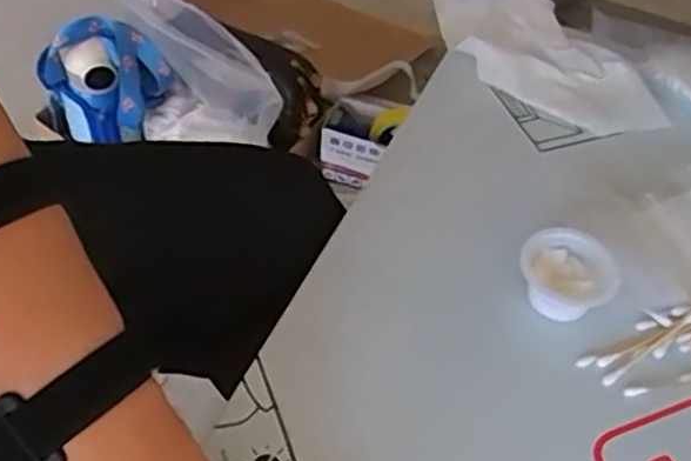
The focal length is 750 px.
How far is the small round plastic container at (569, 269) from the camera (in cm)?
42.5
